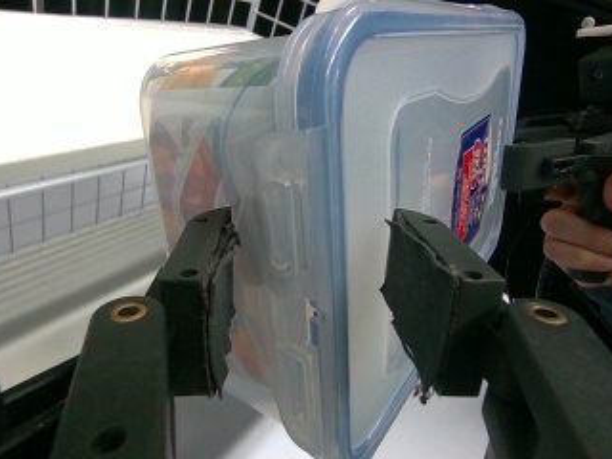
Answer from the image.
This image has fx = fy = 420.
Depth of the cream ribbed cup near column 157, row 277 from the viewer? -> I can't tell, because I don't see any cream ribbed cup.
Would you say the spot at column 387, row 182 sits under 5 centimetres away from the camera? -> No
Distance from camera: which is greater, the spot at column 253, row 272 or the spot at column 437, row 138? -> The spot at column 437, row 138 is farther.
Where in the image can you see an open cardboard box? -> This image doesn't seem to have an open cardboard box in it.
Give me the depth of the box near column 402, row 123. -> Depth: 13.6 centimetres.
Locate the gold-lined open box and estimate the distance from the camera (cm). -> I can't tell, because I don't see any gold-lined open box.
